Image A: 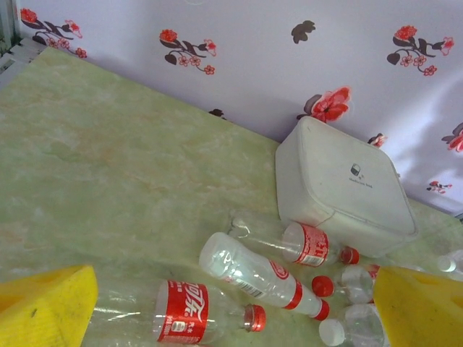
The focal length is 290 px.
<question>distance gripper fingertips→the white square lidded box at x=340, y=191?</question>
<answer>The gap from the gripper tips to the white square lidded box at x=340, y=191 is around 16.9 inches.</answer>
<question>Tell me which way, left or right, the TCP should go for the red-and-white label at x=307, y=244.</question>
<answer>Compared with the jaws, the red-and-white label at x=307, y=244 is off to the right.</answer>
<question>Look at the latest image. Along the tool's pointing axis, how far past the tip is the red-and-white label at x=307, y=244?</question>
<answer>Ignoring sideways offset, the red-and-white label at x=307, y=244 is ahead of the fingertips along the approach axis by 10.0 inches.</answer>
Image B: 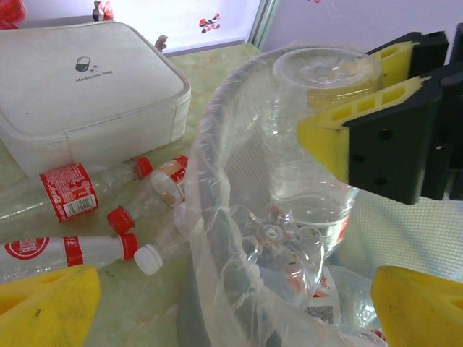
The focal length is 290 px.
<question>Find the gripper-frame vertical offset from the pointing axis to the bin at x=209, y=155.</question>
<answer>Aligning the fingers with the bin at x=209, y=155, as seen in the wrist camera, takes a vertical move of 0.9 inches up.</answer>
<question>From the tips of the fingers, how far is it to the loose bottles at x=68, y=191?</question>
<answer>The loose bottles at x=68, y=191 sit 11.5 inches from the gripper's fingertips.</answer>
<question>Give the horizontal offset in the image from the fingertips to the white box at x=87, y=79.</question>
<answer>The lateral move that lines the hand up with the white box at x=87, y=79 is 8.2 inches to the left.</answer>
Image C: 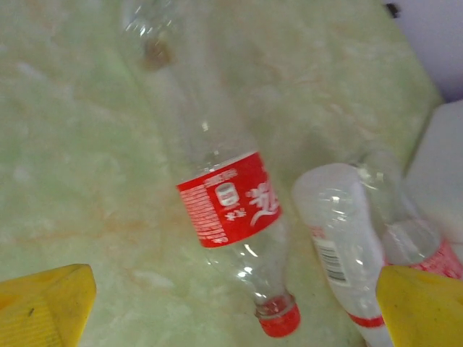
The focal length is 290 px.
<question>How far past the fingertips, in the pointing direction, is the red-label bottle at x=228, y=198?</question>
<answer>The axial distance from the jaws to the red-label bottle at x=228, y=198 is 2.9 inches.</answer>
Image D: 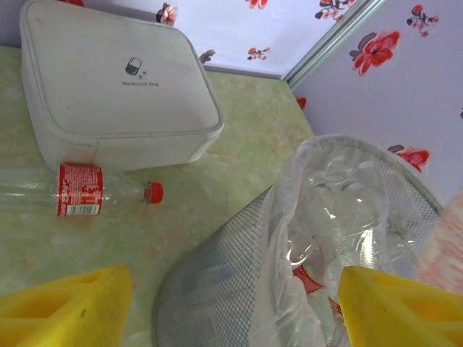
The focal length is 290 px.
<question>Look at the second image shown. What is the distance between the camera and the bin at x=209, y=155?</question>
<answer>The bin at x=209, y=155 lies at roughly 4.6 inches from the camera.</answer>
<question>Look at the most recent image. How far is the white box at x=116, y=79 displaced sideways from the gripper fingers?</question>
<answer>The lateral offset of the white box at x=116, y=79 from the gripper fingertips is 6.5 inches to the left.</answer>
